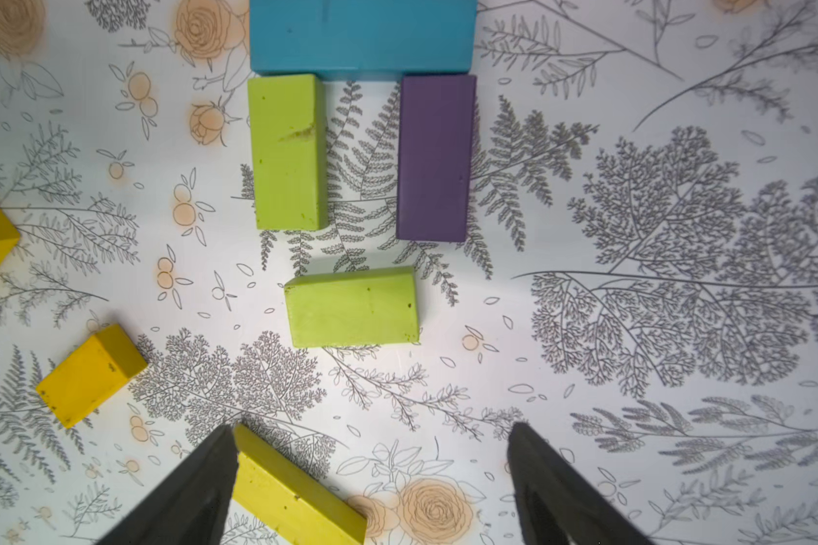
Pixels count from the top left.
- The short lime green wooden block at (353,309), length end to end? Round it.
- I make the short lime green wooden block at (353,309) about 0.06 m.
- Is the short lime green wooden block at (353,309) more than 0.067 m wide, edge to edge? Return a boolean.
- false
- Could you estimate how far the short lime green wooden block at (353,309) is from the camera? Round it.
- The camera is 0.15 m from the short lime green wooden block at (353,309).
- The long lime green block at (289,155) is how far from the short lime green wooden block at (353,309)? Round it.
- Straight line: 0.07 m.
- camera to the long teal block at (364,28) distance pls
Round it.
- About 0.13 m.
